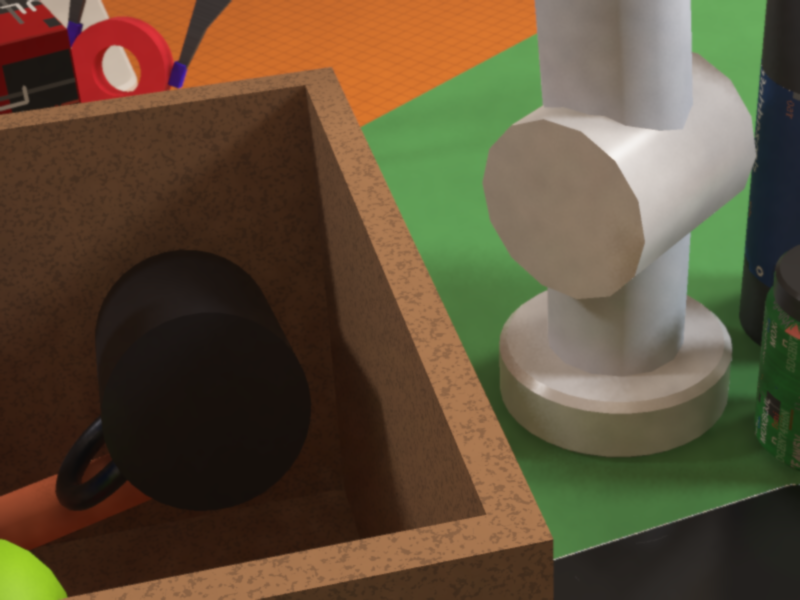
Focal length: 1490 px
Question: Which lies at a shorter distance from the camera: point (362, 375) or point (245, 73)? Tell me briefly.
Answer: point (362, 375)

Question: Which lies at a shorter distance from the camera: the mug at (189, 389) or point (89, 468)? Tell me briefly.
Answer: the mug at (189, 389)

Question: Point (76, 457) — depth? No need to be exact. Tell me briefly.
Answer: Approximately 0.61 m.

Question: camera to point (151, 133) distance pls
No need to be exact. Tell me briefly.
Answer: Maybe 0.61 m.

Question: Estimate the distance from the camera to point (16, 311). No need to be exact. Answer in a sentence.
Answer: Point (16, 311) sits about 0.64 m away.

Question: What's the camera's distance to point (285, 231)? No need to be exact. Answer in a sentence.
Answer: It's 0.65 m away.

